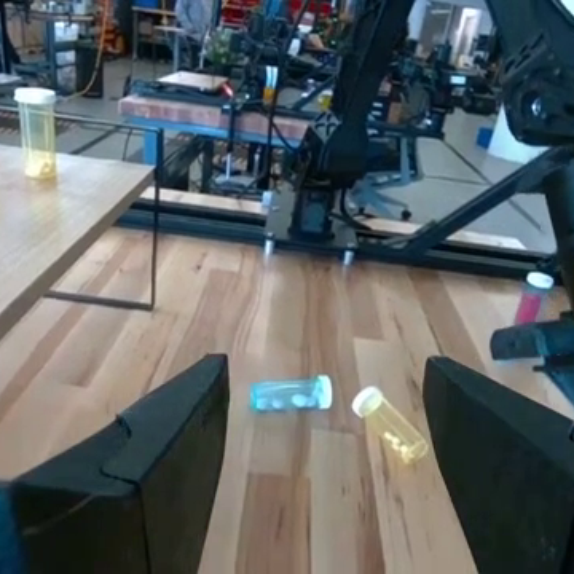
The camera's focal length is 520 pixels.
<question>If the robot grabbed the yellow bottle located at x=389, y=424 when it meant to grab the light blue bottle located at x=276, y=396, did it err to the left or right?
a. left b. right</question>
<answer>b</answer>
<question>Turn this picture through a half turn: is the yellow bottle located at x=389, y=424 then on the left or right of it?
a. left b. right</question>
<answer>a</answer>
